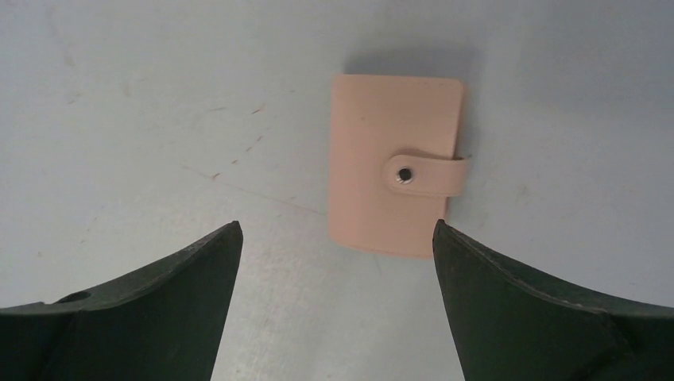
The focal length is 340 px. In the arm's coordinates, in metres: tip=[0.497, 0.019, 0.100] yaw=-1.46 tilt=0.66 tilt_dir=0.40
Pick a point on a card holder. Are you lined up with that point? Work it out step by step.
Card holder: pixel (397, 171)
Spot straight below the gripper: (359, 191)
Offset right in the image ≈ 0.023 m
Offset up in the image ≈ 0.015 m
Image right, in the arm's axes = (cos(yaw), sin(yaw)) = (cos(-1.46), sin(-1.46)) = (0.111, -0.994)
Image up, in the arm's axes = (-sin(yaw), cos(yaw)) = (0.994, 0.111)
Move = offset right × image right + offset up × image up = 0.023 × (0.111, -0.994) + 0.015 × (0.994, 0.111) = (0.017, -0.021) m
New position = tip + move = (0.497, 0.019) + (0.017, -0.021) = (0.514, -0.002) m
Distance to move = √(0.017² + (-0.021)²) = 0.027 m
Lined up (within 0.02 m)? 0.027 ≥ 0.02, so no
